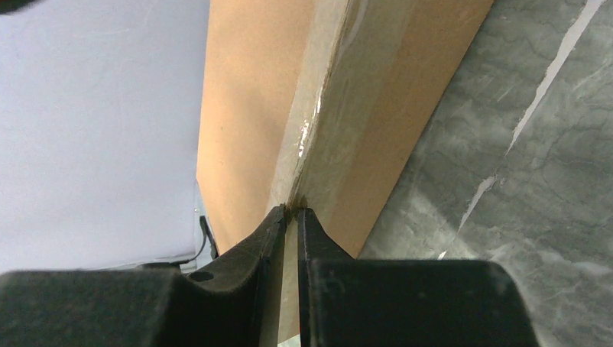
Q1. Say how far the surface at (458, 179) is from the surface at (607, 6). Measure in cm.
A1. Around 7.1cm

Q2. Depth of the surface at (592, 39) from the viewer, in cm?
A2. Around 9.6cm

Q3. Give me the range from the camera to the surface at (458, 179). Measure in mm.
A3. Around 139mm

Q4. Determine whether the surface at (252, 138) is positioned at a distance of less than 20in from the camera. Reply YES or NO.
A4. YES

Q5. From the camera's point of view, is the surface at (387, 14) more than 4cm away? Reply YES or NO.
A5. YES

